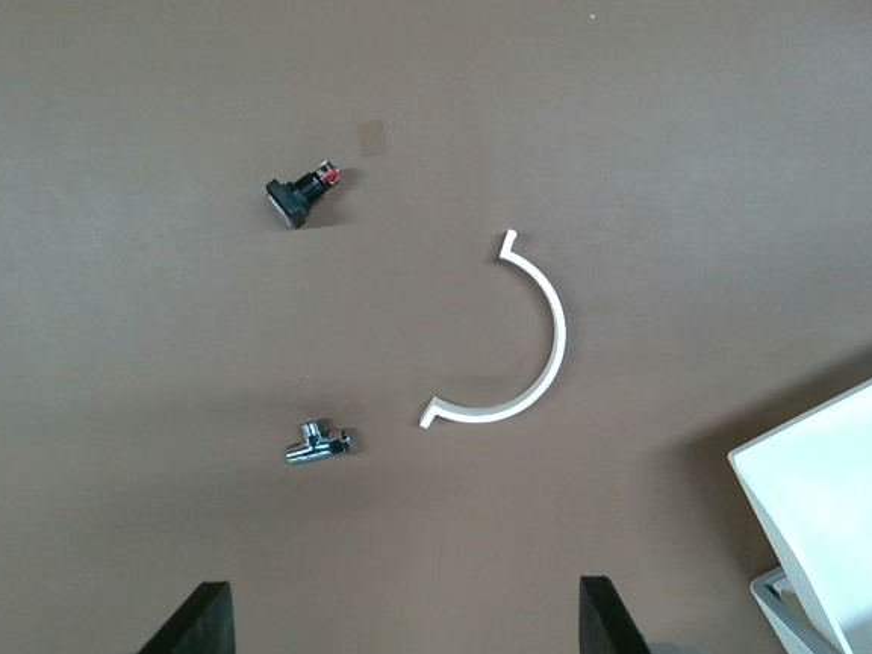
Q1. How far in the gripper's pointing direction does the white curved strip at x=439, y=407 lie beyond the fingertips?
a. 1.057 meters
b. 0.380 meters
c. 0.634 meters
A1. b. 0.380 meters

